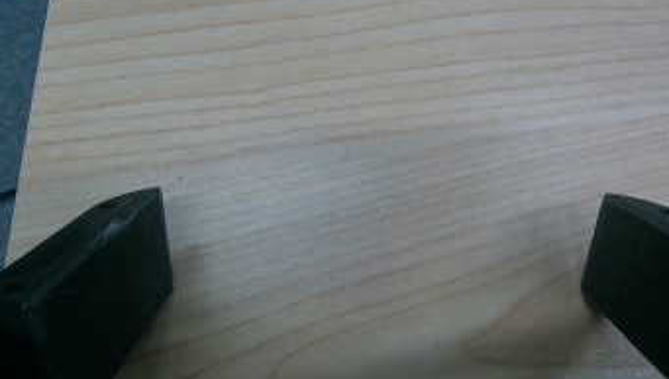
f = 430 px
Find the depth of point <67, 32>.
Answer: 13.3 cm.
the depth at point <318, 18>?
Answer: 13.4 cm.
I'd like the distance from the camera to point <57, 173>.
Answer: 11.3 cm.
Could you estimate how much farther point <479, 101> is from the camera than point <240, 356>?
Answer: 2.7 cm.
